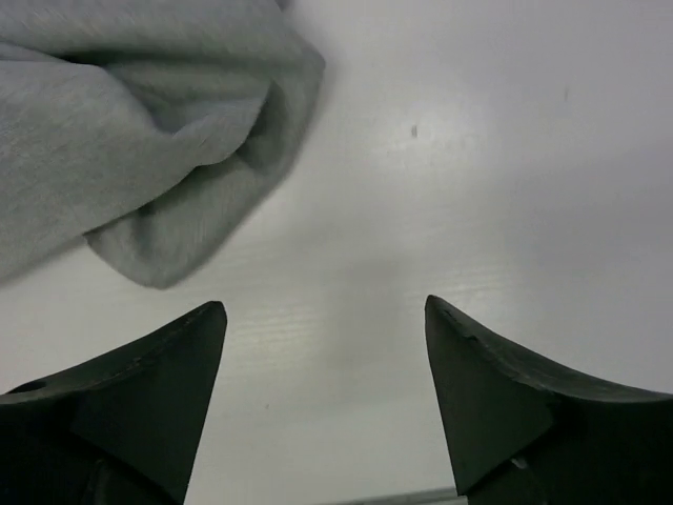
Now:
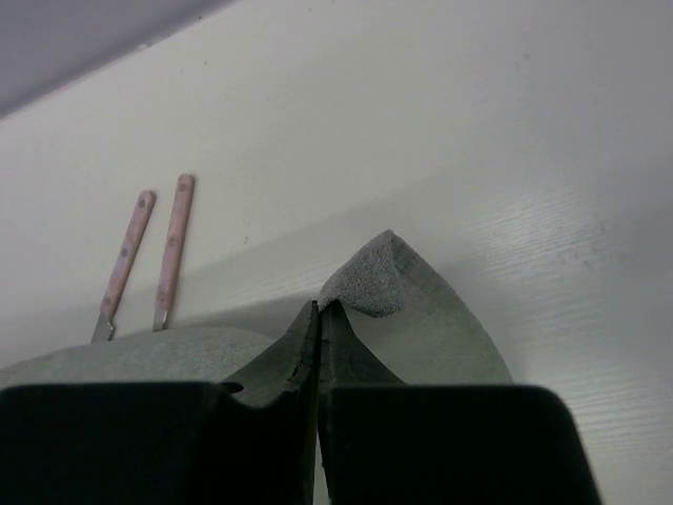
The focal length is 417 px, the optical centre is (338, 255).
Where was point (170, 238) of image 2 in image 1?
out of view
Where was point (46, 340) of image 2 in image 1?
out of view
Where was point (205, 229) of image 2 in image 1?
out of view
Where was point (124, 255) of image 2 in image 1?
out of view
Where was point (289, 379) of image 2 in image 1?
on the gripper
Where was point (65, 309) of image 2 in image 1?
out of view
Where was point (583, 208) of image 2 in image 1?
out of view
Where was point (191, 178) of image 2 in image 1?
out of view
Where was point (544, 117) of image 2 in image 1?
out of view
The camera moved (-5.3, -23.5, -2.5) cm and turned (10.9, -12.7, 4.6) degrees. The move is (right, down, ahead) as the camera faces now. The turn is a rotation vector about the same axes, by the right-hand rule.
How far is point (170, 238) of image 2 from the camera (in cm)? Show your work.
Same point in image 1: out of view, so can't triangulate
Depth by eye ≈ 34.4 cm
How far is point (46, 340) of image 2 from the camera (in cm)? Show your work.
Same point in image 1: out of view, so can't triangulate
Depth by eye ≈ 38.5 cm
